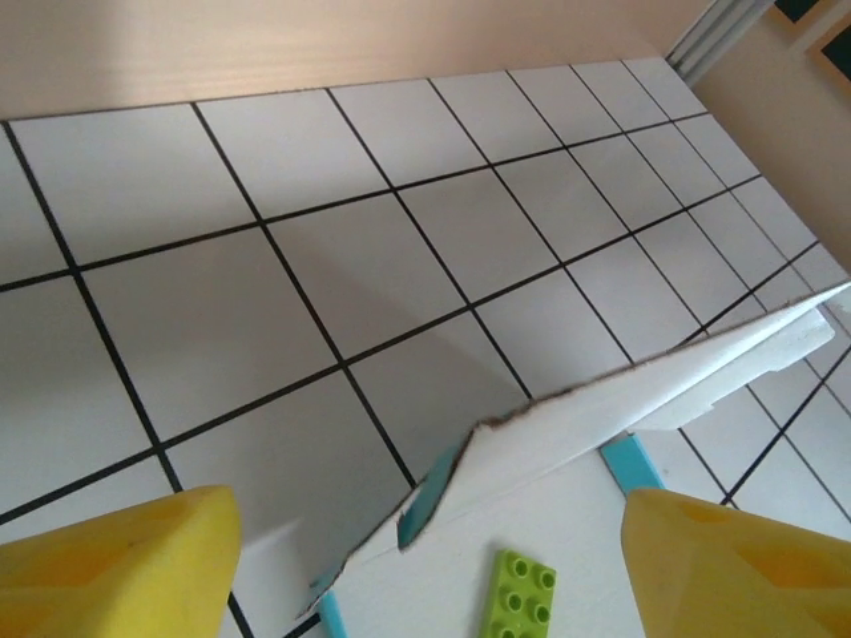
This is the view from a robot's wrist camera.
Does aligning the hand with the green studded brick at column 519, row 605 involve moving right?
Yes.

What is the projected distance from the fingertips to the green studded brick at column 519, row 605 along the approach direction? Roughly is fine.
About 10 centimetres.

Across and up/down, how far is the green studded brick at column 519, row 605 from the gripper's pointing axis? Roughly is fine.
Right by 5 centimetres, down by 17 centimetres.

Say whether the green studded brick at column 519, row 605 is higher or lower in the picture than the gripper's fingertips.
Lower.

